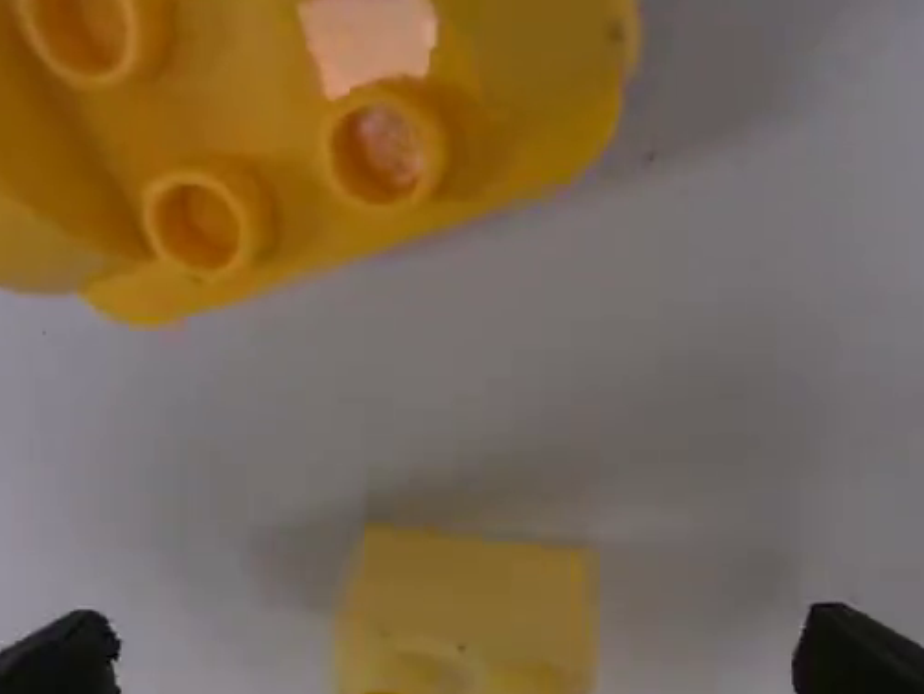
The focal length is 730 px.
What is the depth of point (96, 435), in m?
0.10
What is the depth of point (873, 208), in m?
0.07
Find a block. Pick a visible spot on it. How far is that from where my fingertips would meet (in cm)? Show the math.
Where the fingertips would meet: at (460, 649), depth ~ 9.5 cm
Block: at (468, 659), depth ~ 8.4 cm
Forward = object depth - fingertip depth = 8.4 - 9.5 = -1.1 cm
Right of the fingertips ~ 0.1 cm
Down from the fingertips ~ -0.3 cm
Straight-line distance = sqrt(forward**2 + right**2 + down**2) = sqrt((-1.1)**2 + 0.1**2 + (-0.3)**2) = 1.1 cm
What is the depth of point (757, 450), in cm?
8.8
